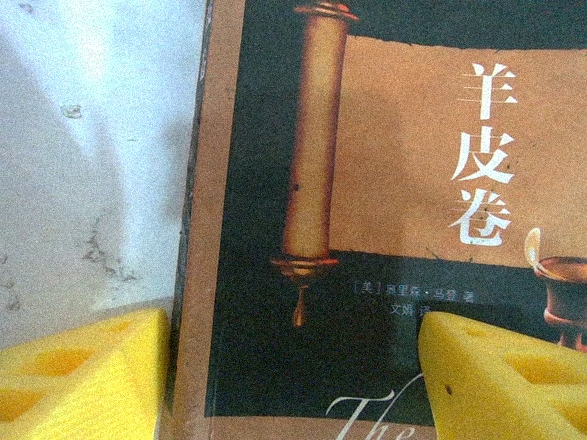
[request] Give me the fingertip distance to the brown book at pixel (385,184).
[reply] 0.045 m.
